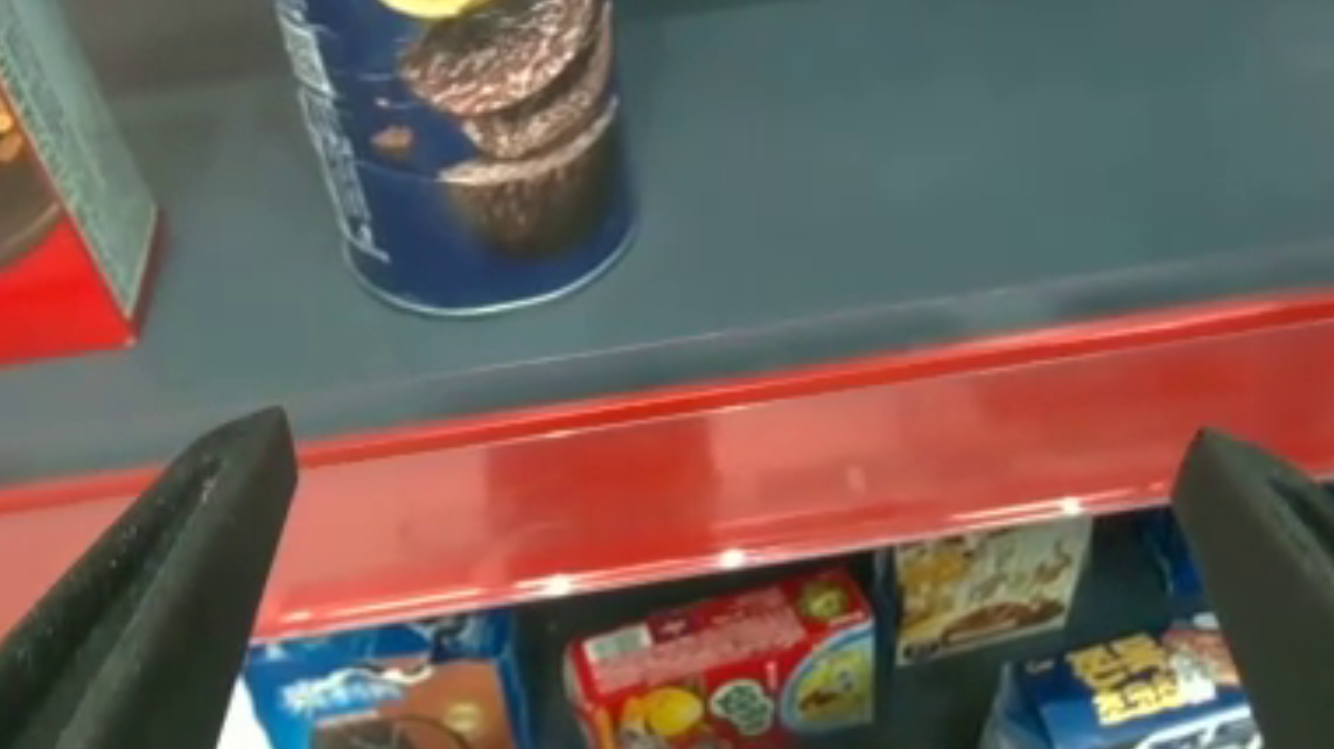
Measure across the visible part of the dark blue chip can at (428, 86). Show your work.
True size: about 5.8 cm
Edge pixels: (301, 109), (615, 54)
Apparent size = sqrt((615 - 301)^2 + (109 - 54)^2) = 319 px
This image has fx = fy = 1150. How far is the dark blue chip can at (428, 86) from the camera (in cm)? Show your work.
Distance = focal length * true size / apparent size = 1150 * 5.8 / 319 = 20.9 cm
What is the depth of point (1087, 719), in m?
0.431
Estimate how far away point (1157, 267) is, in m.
0.224
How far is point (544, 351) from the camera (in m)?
0.221
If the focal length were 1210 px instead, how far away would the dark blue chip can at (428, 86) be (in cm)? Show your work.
Distance = focal length * true size / apparent size = 1210 * 5.8 / 319 = 22.0 cm
